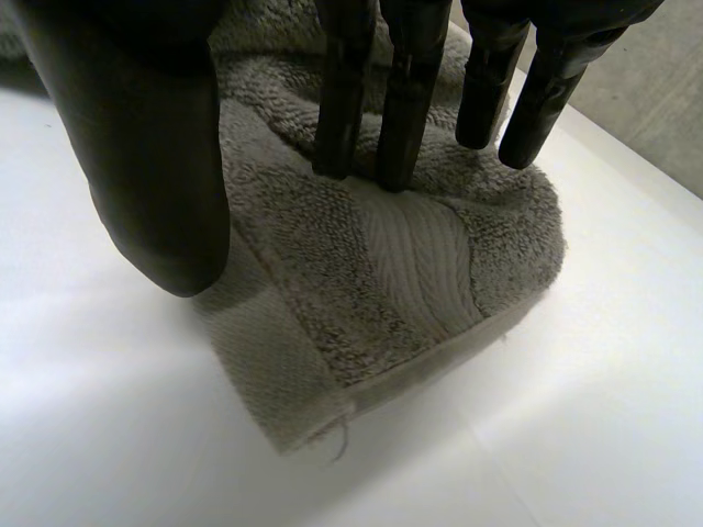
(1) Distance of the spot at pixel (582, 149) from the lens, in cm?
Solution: 47.5 cm
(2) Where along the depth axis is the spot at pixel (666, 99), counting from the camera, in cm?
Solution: 52.7 cm
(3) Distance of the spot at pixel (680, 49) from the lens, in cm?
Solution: 51.1 cm
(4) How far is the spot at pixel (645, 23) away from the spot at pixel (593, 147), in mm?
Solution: 191 mm
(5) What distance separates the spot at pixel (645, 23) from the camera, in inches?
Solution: 21.0 in
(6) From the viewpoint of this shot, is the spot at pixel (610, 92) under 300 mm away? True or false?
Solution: false
